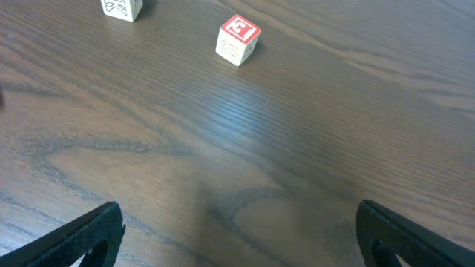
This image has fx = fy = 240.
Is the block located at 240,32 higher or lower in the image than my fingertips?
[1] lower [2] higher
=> 2
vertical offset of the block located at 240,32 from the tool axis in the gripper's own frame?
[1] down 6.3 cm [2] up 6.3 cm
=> 2
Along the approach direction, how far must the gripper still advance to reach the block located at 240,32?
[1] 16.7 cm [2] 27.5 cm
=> 1
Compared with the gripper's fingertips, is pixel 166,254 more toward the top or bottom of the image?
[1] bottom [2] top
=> 1
